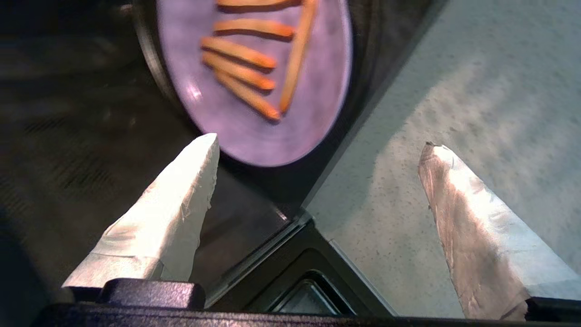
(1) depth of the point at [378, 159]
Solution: 0.296 m
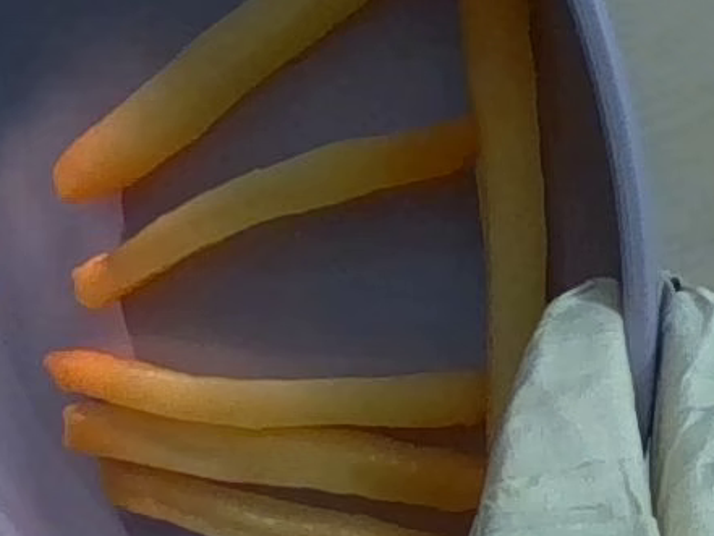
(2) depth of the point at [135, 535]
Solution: 0.207 m
